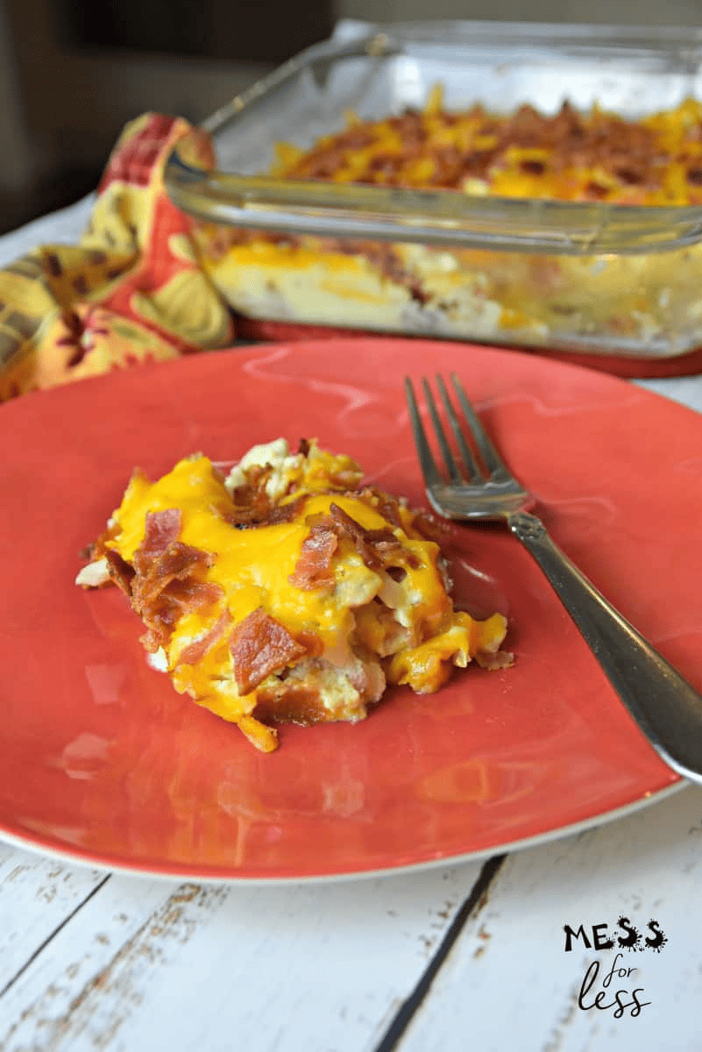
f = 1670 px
<question>How far away does the fork tine at (x=421, y=440) sit from the point where this was shot, in cm? A rough figure will do.</question>
<answer>50</answer>
<question>How far away does the melted cheddar cheese at (x=286, y=588) sit from the point where this was shot, in cm? A rough figure will do.</question>
<answer>39</answer>
<question>What's the depth to the surface at (x=488, y=592), in cm? A rough figure will do.</question>
<answer>44</answer>
<question>What depth would a depth sensor at the camera report for the bacon piece at (x=260, y=649), in cm? A rough figure will do.</question>
<answer>38</answer>
<question>Tell me how far into the scene the surface at (x=398, y=809) sits, measured from the camera. [cm] A rough figure will do.</question>
<answer>36</answer>
<question>Determine whether the surface at (x=198, y=380) is located at a distance greater than 100 centimetres from the camera. Reply YES or NO.</question>
<answer>NO</answer>
<question>Please tell me the depth of the surface at (x=620, y=734) as seen from the camera. [cm] A rough figure will do.</question>
<answer>37</answer>
